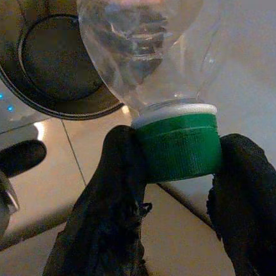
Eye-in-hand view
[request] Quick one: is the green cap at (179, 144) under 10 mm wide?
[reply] Nope.
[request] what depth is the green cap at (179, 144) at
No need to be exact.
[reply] ~79 mm.
